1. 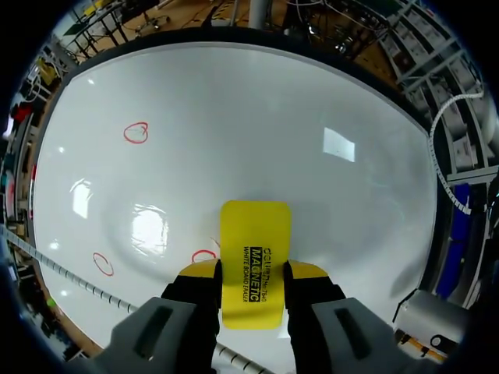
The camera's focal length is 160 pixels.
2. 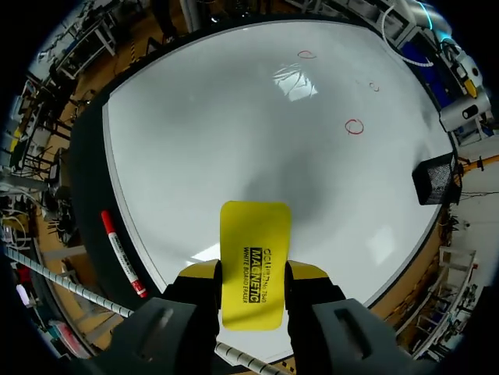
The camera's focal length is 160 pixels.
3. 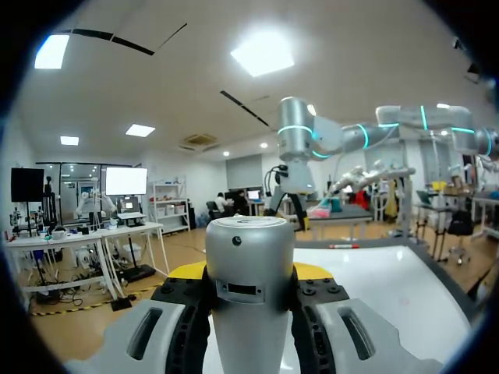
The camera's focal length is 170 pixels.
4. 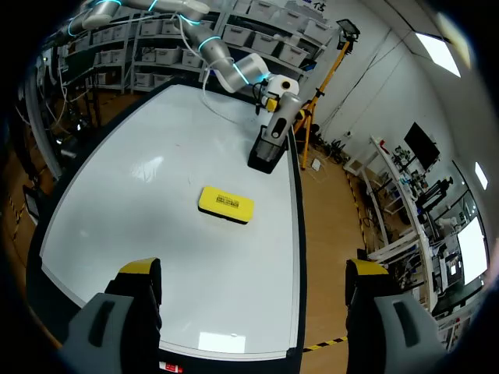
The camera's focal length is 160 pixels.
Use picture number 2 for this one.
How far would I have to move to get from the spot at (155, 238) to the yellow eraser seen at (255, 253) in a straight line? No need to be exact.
Somewhere around 15 centimeters.
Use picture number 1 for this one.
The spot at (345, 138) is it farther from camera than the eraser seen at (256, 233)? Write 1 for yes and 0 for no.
1
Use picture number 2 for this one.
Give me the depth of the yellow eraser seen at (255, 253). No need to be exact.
It's about 10 centimeters away.
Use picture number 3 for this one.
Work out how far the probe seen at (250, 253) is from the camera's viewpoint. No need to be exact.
I'd estimate 7 centimeters.
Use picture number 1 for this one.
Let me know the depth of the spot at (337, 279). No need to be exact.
It's 14 centimeters away.
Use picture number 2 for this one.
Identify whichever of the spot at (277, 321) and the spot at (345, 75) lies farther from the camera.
It's the spot at (345, 75).
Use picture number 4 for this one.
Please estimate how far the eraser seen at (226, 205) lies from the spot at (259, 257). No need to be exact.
Somewhere around 12 centimeters.
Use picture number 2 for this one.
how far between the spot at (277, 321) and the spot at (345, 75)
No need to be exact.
37 centimeters or so.
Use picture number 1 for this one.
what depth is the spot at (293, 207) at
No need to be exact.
Looks like 14 centimeters.
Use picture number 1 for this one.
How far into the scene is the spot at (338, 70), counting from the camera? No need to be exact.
Its depth is about 16 centimeters.
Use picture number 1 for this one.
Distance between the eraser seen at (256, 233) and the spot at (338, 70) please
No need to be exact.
Just about 24 centimeters.
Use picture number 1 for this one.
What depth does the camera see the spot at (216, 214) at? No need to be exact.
About 14 centimeters.
